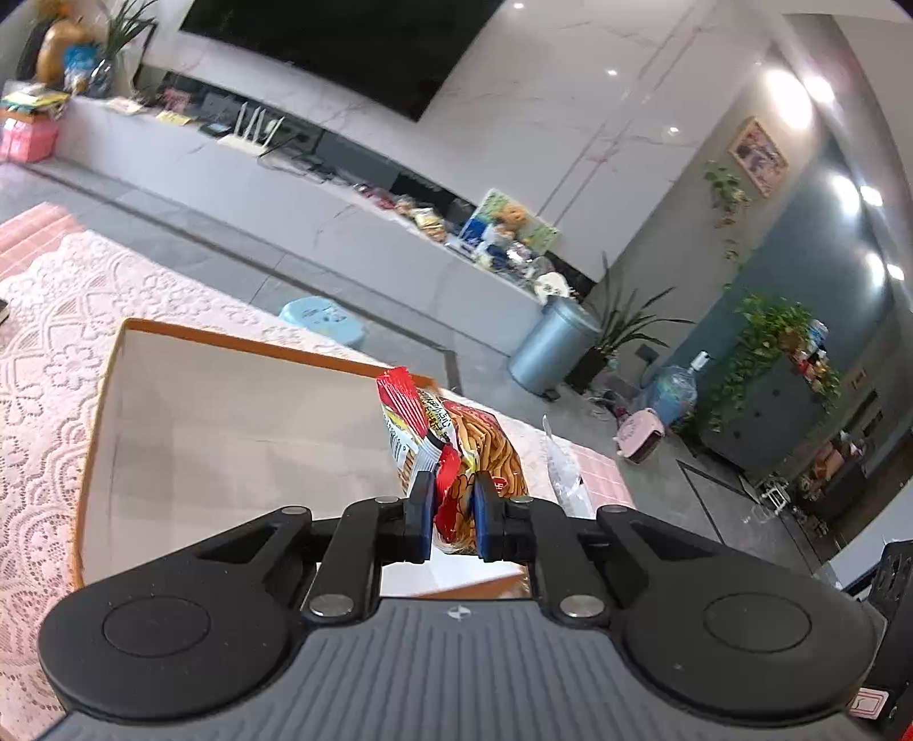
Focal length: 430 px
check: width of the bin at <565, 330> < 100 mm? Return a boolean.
false
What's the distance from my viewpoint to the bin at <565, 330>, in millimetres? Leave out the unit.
1697
